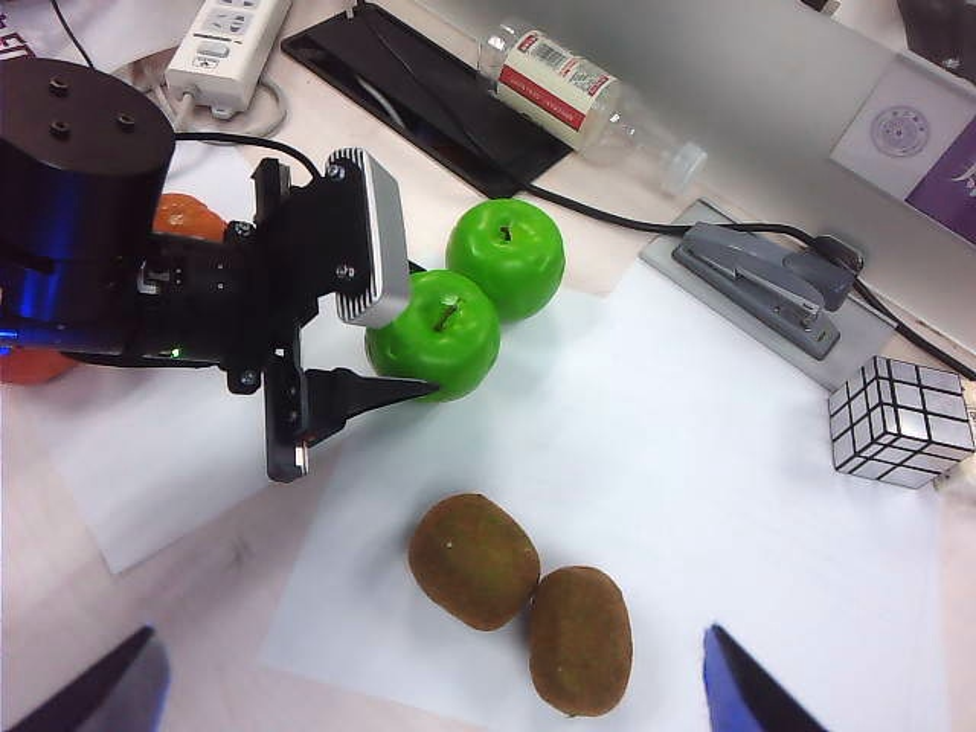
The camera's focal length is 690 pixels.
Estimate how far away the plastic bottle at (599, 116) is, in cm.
57.8
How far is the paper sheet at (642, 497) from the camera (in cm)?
44.9
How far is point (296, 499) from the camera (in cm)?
41.0
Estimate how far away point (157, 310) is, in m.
0.294
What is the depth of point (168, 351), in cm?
30.7
